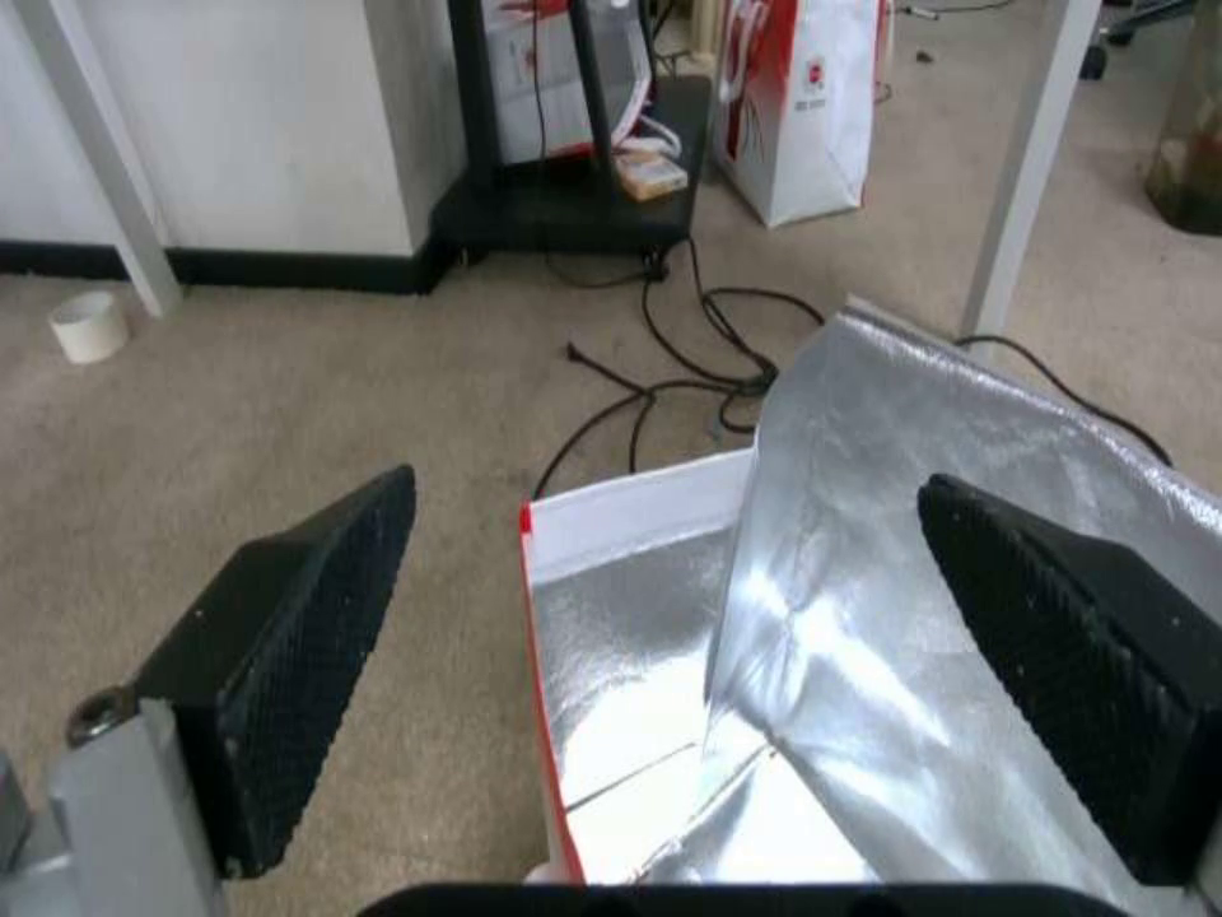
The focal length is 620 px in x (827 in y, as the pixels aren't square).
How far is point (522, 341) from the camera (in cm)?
88.0
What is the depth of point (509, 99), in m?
0.98
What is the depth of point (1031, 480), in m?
0.25
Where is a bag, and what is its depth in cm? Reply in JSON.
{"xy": [796, 87], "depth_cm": 97.0}
